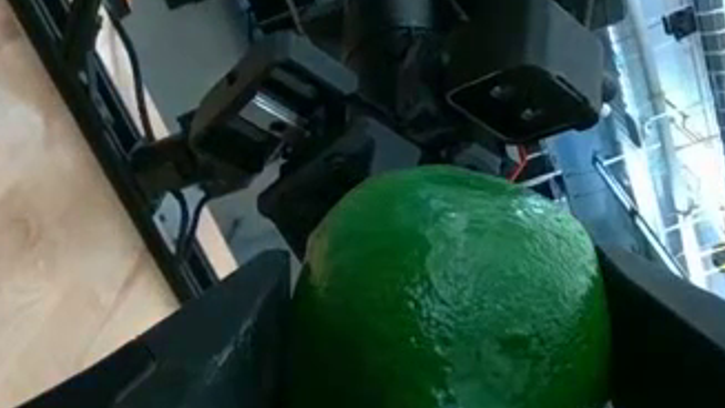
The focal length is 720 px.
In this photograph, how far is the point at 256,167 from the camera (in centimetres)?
25.5

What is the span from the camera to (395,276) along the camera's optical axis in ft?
0.29

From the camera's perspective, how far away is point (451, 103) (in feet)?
0.90

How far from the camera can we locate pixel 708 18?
12.899 ft

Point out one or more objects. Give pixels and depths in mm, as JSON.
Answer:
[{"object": "green lime", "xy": [455, 338], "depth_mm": 84}]

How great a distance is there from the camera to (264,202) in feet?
0.83

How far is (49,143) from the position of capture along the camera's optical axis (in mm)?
612

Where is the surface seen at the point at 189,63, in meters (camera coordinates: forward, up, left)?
(3.302, 0.659, 0.807)

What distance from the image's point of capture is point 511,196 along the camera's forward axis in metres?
0.10

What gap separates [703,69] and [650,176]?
0.85 meters

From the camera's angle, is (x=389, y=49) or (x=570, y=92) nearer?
(x=570, y=92)

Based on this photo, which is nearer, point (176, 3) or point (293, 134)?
point (293, 134)

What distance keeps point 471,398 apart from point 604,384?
0.78 inches

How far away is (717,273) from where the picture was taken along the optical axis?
469.4 centimetres

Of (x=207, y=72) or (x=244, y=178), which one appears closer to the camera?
(x=244, y=178)

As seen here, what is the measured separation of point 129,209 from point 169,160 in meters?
0.07

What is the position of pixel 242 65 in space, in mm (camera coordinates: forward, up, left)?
(236, 46, 40)

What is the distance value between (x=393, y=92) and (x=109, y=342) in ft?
1.42
